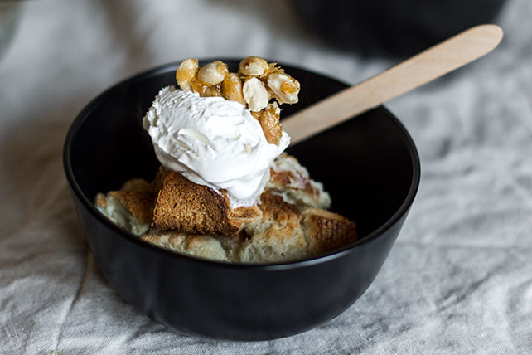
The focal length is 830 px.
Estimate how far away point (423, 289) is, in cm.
35.8
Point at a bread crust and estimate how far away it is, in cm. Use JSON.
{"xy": [196, 208], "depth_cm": 31.5}
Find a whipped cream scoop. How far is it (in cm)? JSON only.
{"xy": [212, 143], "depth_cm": 29.5}
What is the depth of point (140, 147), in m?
0.381
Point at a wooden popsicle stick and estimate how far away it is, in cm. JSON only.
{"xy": [394, 81], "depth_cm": 35.6}
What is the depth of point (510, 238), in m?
0.391
